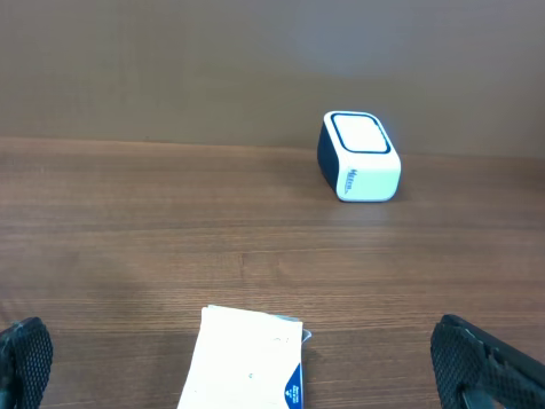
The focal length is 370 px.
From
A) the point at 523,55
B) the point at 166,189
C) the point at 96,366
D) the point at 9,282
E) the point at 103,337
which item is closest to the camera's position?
the point at 96,366

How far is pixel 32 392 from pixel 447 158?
0.725 metres

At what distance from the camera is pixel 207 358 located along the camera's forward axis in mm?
247

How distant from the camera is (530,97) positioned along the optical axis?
2.226 ft

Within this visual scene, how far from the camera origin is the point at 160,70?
54.0 centimetres

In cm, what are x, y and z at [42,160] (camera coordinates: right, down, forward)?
(-32.4, -6.1, 49.9)

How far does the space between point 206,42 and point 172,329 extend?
41.0 centimetres

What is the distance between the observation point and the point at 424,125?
26.41 inches

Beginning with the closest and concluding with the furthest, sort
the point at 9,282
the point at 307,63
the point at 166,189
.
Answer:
the point at 9,282 → the point at 166,189 → the point at 307,63

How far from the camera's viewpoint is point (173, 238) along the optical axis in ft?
1.298

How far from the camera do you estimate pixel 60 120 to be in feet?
1.809

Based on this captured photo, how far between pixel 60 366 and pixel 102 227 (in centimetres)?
17.0

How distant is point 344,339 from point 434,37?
19.59 inches

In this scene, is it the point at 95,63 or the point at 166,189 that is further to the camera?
the point at 95,63

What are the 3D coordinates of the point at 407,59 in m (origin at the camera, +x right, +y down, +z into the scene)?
(0.210, -0.228, 0.600)

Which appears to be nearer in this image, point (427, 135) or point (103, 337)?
point (103, 337)

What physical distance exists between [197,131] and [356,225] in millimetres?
300

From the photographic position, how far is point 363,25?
1.837ft

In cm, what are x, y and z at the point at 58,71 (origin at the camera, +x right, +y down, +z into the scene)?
(-30.9, -19.3, 51.3)

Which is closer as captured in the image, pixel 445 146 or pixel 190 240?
pixel 190 240

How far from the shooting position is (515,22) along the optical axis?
59.9cm

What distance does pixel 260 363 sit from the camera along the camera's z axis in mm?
253

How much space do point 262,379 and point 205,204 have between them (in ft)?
0.848
